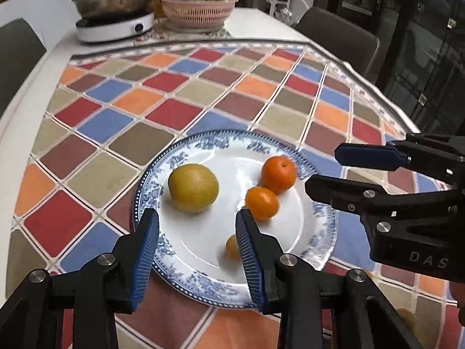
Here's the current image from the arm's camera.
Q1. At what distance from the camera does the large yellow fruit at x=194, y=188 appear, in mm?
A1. 215 millimeters

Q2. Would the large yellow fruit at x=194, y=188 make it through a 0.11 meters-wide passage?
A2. yes

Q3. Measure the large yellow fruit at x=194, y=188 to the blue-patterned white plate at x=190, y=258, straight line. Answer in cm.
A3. 6.5 centimeters

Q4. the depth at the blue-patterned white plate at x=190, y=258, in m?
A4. 0.202 meters

